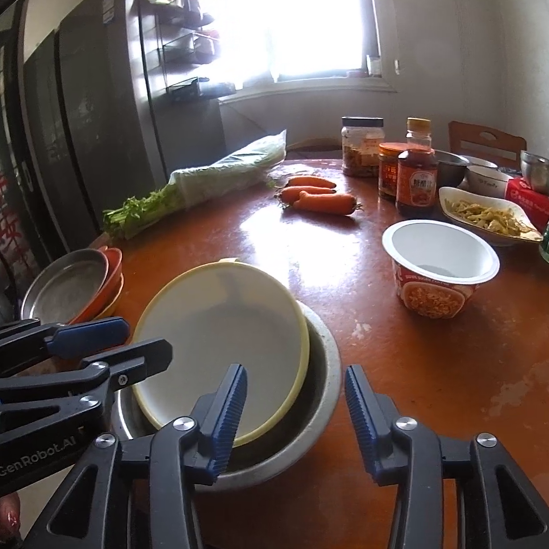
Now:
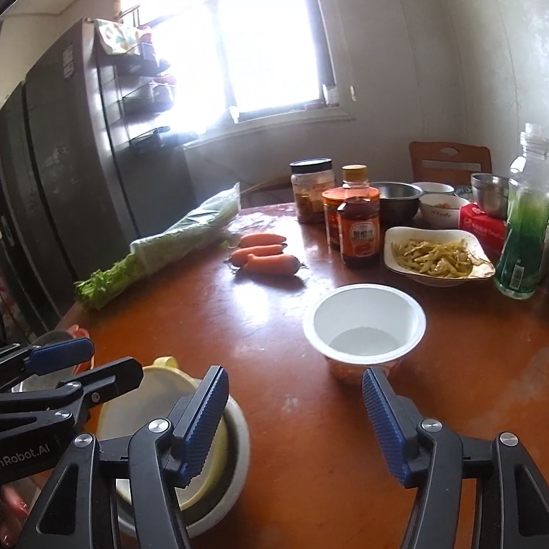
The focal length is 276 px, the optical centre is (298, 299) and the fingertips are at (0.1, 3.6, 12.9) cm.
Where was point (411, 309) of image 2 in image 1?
[483, 248]
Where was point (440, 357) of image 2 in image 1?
[501, 303]
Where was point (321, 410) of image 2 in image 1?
[395, 339]
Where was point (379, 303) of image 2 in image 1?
[452, 239]
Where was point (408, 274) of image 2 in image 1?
[468, 225]
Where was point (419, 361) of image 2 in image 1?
[484, 302]
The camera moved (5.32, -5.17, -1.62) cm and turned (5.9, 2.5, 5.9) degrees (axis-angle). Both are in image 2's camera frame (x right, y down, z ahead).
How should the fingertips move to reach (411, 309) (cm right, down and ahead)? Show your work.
Same point in image 1: (483, 248)
Lens distortion: too large to triangulate
Estimated depth ≈ 24.4 cm
Right of the camera ≈ 10.6 cm
Down from the camera ≈ 1.0 cm
Offset = (right, down, depth) − fingertips = (10.6, 1.0, 24.4) − (0.1, 3.6, 12.9) = (10.5, -2.6, 11.5) cm
Is that point where the fingertips would close? no
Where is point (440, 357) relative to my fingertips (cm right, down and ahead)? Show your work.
Same point in image 1: (501, 303)
Lens distortion: too large to triangulate
Estimated depth ≈ 25.3 cm
Right of the camera ≈ 14.6 cm
Down from the camera ≈ 6.0 cm
Offset = (right, down, depth) − fingertips = (14.6, 6.0, 25.3) − (0.1, 3.6, 12.9) = (14.5, 2.4, 12.4) cm
Is that point where the fingertips would close? no
